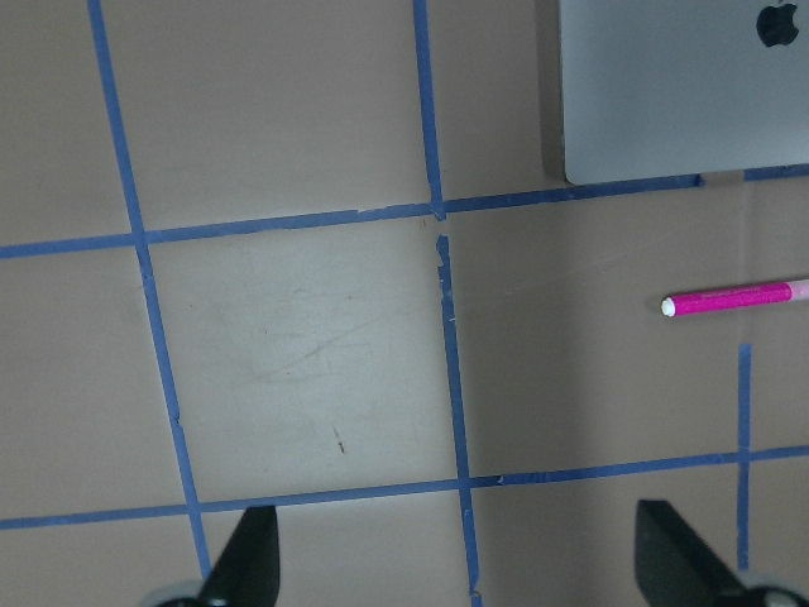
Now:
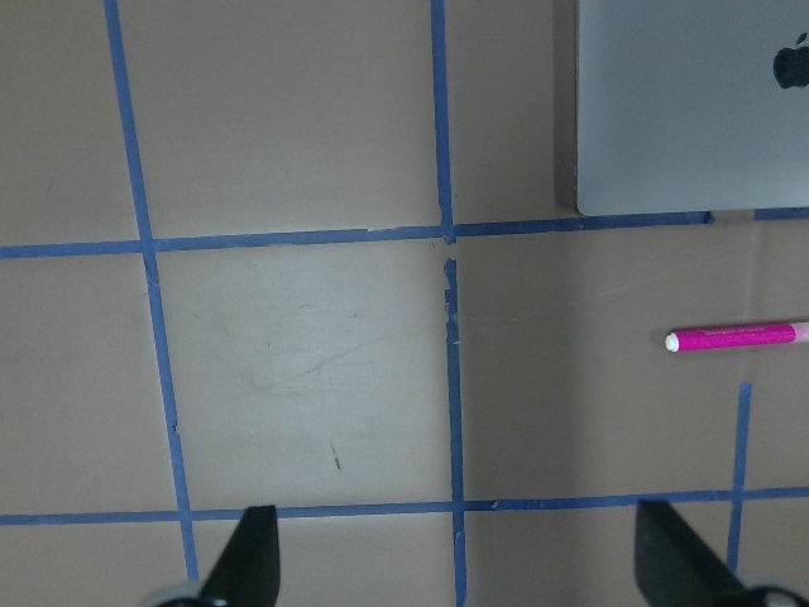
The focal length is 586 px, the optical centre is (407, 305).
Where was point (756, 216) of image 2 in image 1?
[746, 177]
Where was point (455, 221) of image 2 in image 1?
[445, 197]
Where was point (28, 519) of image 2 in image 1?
[36, 519]
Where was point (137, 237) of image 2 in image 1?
[128, 230]
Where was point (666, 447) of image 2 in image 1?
[669, 413]
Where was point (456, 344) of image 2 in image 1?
[452, 321]
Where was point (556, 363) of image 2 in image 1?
[554, 335]
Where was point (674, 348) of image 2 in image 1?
[670, 313]
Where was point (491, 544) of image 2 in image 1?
[499, 520]
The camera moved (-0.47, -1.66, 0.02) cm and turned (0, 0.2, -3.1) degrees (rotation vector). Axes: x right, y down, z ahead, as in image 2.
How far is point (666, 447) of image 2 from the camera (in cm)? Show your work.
In image 1: (669, 413)
Lens distortion: small
With the camera's turn undone = (669, 413) rotated by (0, -0.2, 3.1) degrees = (660, 427)
Shift in y = 427 - 447 = -20 px
Pixels from centre = 427 - 305 = 122 px
Depth = (focal length * move down - pixels from centre * move ahead) / shift = (586 * (-1.66) - 122 * 0.02) / (-20) = (-972.76 - 2.44) / (-20) = -975.2 / (-20) = 48.8 cm
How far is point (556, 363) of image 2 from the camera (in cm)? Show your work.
In image 1: (554, 335)
Lens distortion: small
With the camera's turn undone = (554, 335) rotated by (0, -0.2, 3.1) degrees = (550, 343)
Shift in y = 343 - 363 = -20 px
Pixels from centre = 343 - 305 = 38 px
Depth = (focal length * move down - pixels from centre * move ahead) / shift = (586 * (-1.66) - 38 * 0.02) / (-20) = (-972.76 - 0.76) / (-20) = -973.52 / (-20) = 48.7 cm
